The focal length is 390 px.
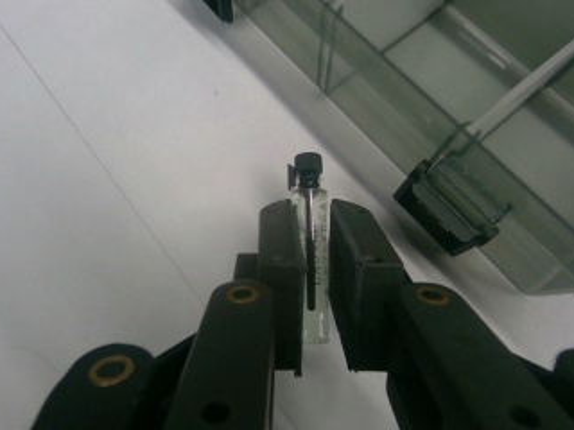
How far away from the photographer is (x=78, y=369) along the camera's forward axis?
5.5cm

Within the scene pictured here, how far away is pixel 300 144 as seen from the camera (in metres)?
0.139

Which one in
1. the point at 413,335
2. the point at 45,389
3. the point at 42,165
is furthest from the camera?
the point at 42,165

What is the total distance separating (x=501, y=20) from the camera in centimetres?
13.9

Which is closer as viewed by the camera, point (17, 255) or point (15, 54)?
point (17, 255)

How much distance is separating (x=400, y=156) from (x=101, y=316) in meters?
0.109

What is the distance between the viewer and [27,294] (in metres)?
0.125

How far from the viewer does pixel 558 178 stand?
5.25 inches

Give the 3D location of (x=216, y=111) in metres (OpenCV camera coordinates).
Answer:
(-0.026, -0.038, 0.143)

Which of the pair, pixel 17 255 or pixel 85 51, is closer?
pixel 17 255

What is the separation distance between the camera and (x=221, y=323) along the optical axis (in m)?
0.062

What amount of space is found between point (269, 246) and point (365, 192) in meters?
0.062

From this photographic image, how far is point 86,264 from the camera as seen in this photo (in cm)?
12.7

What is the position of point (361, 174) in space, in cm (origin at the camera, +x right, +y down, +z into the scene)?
(2.6, -1.4, 13.6)

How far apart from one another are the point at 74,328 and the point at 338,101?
0.380 feet

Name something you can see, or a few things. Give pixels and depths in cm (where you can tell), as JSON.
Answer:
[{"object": "black cap", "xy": [307, 167], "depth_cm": 9.4}, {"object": "small glass vial", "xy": [311, 260]}]

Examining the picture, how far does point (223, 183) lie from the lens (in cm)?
13.5

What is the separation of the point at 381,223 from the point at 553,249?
50 mm
